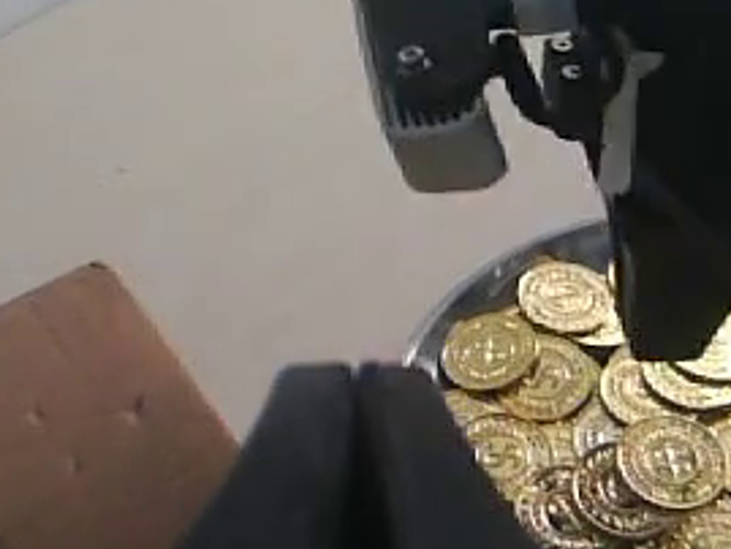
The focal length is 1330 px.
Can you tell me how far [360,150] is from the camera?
0.588 meters

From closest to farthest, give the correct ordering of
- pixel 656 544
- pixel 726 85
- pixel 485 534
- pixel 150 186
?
pixel 485 534 → pixel 726 85 → pixel 656 544 → pixel 150 186

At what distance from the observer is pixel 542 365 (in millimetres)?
469

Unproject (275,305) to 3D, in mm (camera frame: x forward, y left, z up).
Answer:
(527, 35, -12)

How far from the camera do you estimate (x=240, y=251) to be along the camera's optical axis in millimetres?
553

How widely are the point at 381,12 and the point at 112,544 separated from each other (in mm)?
141

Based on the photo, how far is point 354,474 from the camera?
98 millimetres

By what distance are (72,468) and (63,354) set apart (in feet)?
0.133

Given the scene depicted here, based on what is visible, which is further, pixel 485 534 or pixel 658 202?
pixel 658 202

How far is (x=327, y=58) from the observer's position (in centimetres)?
64.4

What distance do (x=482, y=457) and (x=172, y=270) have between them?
0.168m

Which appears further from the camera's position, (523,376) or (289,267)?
(289,267)

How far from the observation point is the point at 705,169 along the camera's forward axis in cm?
32.0

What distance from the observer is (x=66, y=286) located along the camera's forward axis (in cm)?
39.1

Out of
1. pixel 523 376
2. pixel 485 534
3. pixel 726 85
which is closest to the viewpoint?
pixel 485 534

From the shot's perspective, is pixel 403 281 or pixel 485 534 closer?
pixel 485 534

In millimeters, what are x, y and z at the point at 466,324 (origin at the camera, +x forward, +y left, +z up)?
(486, -36, -18)

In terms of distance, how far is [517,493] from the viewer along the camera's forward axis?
1.427 ft

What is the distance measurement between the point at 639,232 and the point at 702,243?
1.5 centimetres

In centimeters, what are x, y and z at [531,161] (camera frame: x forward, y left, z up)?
(56.3, -7.0, 4.7)

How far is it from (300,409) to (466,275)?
417 mm

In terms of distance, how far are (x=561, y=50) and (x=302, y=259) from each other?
230 mm

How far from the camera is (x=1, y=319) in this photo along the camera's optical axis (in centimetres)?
38.5
